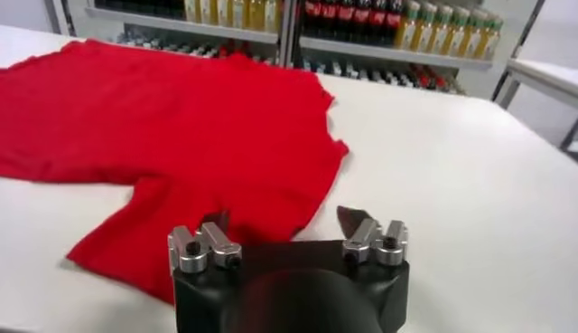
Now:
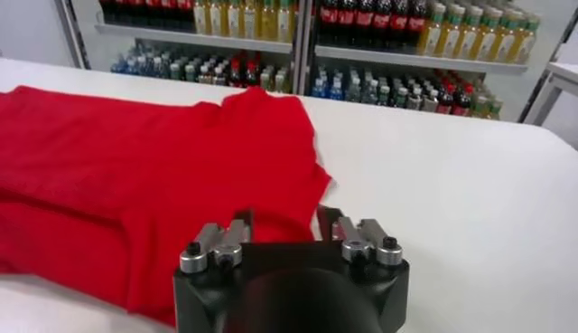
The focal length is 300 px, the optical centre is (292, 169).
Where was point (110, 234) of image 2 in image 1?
[122, 148]
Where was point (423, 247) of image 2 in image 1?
[376, 169]
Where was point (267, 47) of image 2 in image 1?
[254, 37]
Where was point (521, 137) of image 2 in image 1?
[470, 106]
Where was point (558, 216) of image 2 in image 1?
[487, 156]
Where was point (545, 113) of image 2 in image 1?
[506, 102]
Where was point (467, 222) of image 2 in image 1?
[414, 156]
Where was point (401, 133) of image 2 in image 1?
[369, 98]
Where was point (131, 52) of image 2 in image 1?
[120, 37]
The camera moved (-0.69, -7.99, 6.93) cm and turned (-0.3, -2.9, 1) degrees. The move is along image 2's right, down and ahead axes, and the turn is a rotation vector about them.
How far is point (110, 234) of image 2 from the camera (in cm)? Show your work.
In image 1: (122, 148)
Lens distortion: small
With the camera's turn undone = (122, 148) rotated by (0.3, 2.9, -1) degrees = (141, 150)
Disparity in y = 150 - 234 = -84 px
Pixels from centre = 150 - 169 = -19 px
Depth = (focal length × move down - pixels from centre × move ahead) / disparity = (300 × (-7.99) - (-19) × 6.93) / (-84) = (-2397 - (-131.67)) / (-84) = -2265.33 / (-84) = 27.0 cm
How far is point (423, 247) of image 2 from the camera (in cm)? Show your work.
In image 1: (376, 169)
Lens distortion: small
With the camera's turn undone = (376, 169) rotated by (0.3, 2.9, -1) degrees = (393, 166)
Disparity in y = 166 - 247 = -81 px
Pixels from centre = 166 - 169 = -3 px
Depth = (focal length × move down - pixels from centre × move ahead) / disparity = (300 × (-7.99) - (-3) × 6.93) / (-81) = (-2397 - (-20.79)) / (-81) = -2376.21 / (-81) = 29.3 cm
